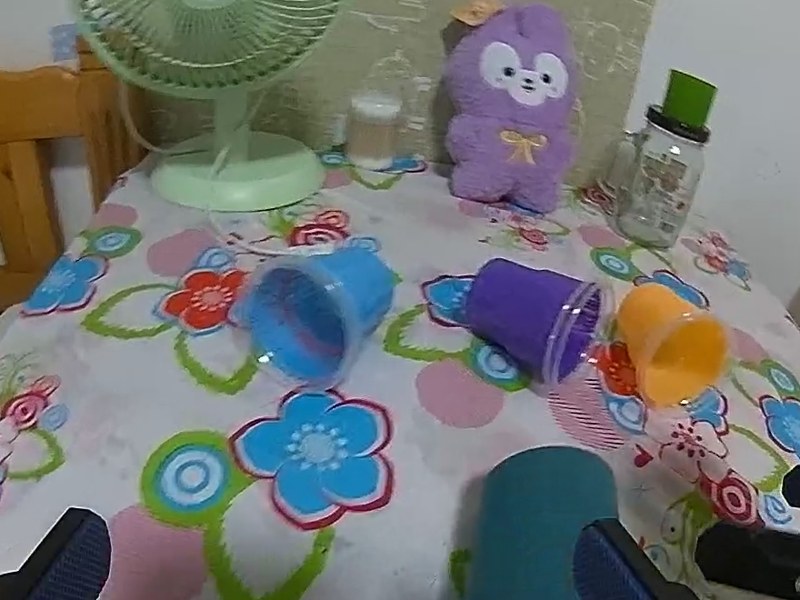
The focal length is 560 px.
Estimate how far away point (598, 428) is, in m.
0.319
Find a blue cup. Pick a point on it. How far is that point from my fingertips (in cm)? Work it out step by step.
Where the fingertips would meet: pixel (337, 499), depth ~ 13.1 cm
Blue cup: pixel (310, 312), depth ~ 33.3 cm
Ahead = object depth - fingertip depth = 33.3 - 13.1 = 20.2 cm
Right of the fingertips ~ -1.6 cm
Down from the fingertips ~ -5.9 cm
Total distance = sqrt(ahead**2 + right**2 + down**2) = sqrt(20.2**2 + (-1.6)**2 + (-5.9)**2) = 21.1 cm
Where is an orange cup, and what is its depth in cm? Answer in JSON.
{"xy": [684, 353], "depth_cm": 34.4}
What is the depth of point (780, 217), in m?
0.637
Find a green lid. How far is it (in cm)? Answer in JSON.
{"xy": [688, 98], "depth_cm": 42.7}
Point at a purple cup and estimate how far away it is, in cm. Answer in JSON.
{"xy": [542, 315], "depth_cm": 31.3}
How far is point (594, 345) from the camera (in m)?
0.381
